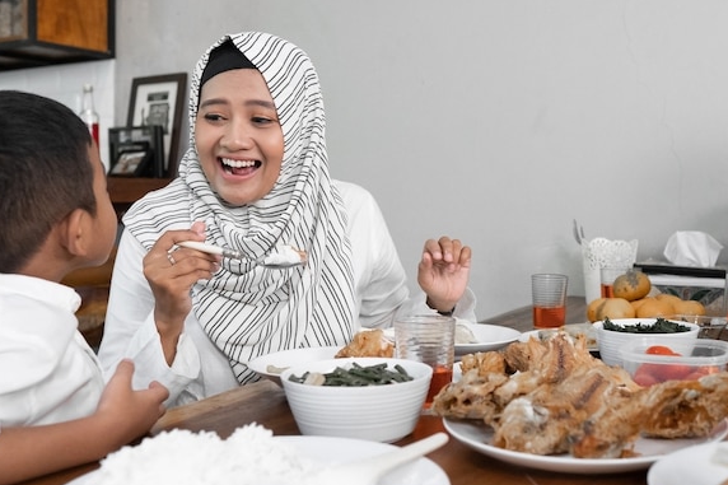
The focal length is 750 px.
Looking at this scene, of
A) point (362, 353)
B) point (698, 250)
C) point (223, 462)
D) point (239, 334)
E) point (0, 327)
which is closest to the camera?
point (223, 462)

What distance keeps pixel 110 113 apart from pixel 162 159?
1.46 ft

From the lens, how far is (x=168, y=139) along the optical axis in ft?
10.7

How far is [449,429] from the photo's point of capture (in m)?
0.82

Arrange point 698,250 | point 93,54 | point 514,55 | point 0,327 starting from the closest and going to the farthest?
point 0,327, point 698,250, point 514,55, point 93,54

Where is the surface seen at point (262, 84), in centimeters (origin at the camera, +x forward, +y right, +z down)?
(164, -22, -35)

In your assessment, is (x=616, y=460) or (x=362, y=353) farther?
(x=362, y=353)

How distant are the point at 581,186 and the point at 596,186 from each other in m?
0.05

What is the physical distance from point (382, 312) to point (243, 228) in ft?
1.46

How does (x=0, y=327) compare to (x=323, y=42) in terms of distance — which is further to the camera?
(x=323, y=42)

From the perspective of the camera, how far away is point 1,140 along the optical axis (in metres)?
0.93

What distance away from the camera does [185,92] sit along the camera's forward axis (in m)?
3.23

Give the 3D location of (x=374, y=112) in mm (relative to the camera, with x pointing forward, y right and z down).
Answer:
(2803, 40, -486)

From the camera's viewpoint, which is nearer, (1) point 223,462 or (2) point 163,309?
(1) point 223,462

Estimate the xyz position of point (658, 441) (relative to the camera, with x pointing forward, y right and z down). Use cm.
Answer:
(80, 32, 21)

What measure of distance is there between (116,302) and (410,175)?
1.42 metres

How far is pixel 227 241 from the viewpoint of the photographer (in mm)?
1596

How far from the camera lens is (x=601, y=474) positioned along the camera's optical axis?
2.45ft

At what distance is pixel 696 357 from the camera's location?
0.94 meters

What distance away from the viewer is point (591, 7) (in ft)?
7.83

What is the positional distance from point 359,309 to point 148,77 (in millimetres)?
1969

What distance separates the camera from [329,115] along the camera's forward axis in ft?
9.54

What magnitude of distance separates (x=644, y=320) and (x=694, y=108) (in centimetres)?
117
